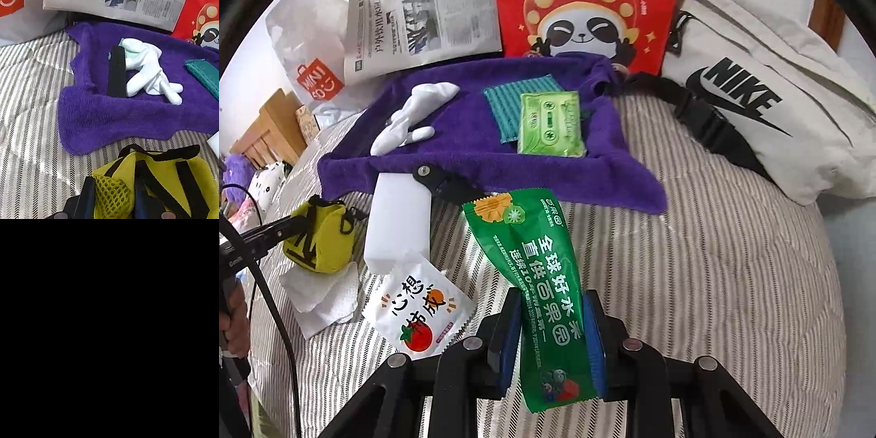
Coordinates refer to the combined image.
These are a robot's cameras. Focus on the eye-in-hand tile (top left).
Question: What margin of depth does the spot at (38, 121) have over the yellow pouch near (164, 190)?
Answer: 7.2 cm

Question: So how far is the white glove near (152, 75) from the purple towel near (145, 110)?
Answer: 7.0 cm

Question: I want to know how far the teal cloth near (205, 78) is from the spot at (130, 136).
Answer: 19.5 cm

